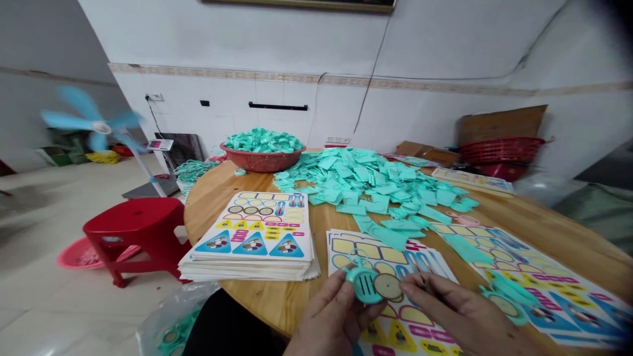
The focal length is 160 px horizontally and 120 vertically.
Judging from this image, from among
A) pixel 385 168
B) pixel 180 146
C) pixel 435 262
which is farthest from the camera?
pixel 180 146

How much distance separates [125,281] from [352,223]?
4.346 feet

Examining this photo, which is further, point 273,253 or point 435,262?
point 435,262

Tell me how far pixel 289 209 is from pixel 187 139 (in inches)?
71.96

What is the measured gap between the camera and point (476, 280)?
318 mm

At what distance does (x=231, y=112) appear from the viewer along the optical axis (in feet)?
4.869

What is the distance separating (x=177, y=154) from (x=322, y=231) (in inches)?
79.19

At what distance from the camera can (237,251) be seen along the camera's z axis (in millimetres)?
264

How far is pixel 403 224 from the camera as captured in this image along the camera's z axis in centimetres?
43.7

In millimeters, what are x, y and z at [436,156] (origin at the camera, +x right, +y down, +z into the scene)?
(983, -230, 1442)

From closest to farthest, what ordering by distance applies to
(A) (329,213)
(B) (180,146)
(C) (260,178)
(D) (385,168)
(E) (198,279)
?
(E) (198,279)
(A) (329,213)
(C) (260,178)
(D) (385,168)
(B) (180,146)

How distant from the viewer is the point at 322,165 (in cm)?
66.8

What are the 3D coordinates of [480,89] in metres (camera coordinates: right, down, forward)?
(1.407, -1.018, 1.564)

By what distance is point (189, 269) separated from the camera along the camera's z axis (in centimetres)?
23.3

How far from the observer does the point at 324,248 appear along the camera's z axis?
1.118 feet

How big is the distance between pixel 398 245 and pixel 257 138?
660mm

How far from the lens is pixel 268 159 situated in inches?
24.18

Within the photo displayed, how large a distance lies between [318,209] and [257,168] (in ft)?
1.173

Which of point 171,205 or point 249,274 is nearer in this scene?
point 249,274

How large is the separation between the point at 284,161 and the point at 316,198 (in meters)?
0.270

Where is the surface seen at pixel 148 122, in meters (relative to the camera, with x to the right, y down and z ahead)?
(-1.609, -0.703, 1.360)

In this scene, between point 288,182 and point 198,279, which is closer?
point 198,279

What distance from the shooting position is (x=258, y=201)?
427 millimetres
